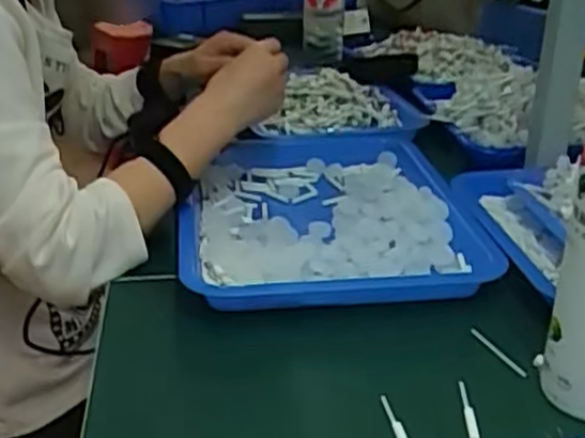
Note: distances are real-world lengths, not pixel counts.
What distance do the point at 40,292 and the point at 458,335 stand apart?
0.344 meters

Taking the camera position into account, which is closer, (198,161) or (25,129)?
(25,129)

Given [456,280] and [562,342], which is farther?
[456,280]

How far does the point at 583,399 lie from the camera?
50.1cm

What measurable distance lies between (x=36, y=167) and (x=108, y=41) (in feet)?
5.244

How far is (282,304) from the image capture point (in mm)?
607

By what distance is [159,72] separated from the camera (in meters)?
0.898

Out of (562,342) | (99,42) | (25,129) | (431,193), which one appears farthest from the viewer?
(99,42)

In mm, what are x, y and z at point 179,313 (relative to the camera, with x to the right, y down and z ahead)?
(-89, 74, 607)

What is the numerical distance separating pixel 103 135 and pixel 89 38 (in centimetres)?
135.6

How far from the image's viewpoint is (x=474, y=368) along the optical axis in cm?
57.2

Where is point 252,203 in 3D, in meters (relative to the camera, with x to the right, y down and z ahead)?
(-0.040, -0.015, 0.775)

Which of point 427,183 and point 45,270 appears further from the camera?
point 427,183

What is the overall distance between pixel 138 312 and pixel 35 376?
25.0 cm

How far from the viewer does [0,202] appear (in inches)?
23.35

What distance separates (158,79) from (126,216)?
0.317 m

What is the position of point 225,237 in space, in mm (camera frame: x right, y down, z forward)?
(-62, 17, 708)

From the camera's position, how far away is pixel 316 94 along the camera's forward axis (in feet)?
3.428

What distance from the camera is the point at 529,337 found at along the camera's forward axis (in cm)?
57.0

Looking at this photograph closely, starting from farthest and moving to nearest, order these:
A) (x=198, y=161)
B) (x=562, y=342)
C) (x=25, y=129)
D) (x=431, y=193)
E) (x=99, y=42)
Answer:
(x=99, y=42) → (x=198, y=161) → (x=431, y=193) → (x=25, y=129) → (x=562, y=342)

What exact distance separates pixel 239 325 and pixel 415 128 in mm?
435

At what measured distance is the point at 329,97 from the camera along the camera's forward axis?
1046 millimetres

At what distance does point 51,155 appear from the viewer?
0.622 meters
